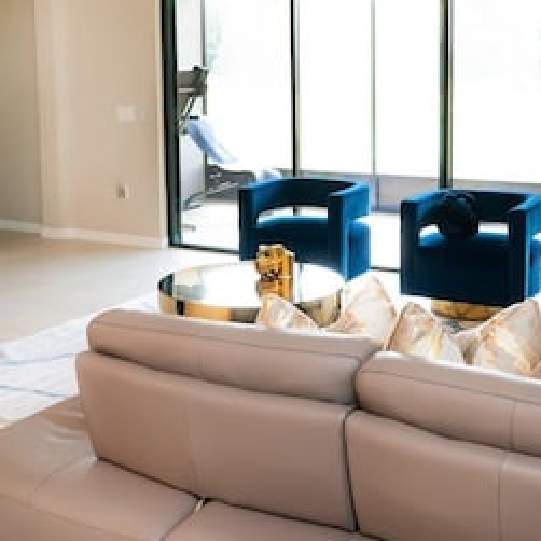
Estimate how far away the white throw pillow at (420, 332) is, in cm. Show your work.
Edges: (392, 330), (464, 359)
Real span ≈ 18.8 cm
Span in the image = √((464 − 392)² + (359 − 330)²) = 78 px
Focal length ≈ 900 px
Distance from the camera = focal length × real span ÷ span in the image = 900 × 18.8 ÷ 78 = 216.9 cm
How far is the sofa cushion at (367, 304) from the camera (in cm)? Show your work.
Edges: (375, 274), (349, 335)
Real span ≈ 18.0 cm
Span in the image = √((375 − 349)² + (335 − 274)²) = 66 px
Distance from the camera = focal length × real span ÷ span in the image = 900 × 18.0 ÷ 66 = 245.5 cm
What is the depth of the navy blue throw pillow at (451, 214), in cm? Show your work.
Edges: (428, 215), (479, 215)
Real span ≈ 30.0 cm
Span in the image = 479 − 428 = 51 px
Distance from the camera = focal length × real span ÷ span in the image = 900 × 30.0 ÷ 51 = 529.4 cm
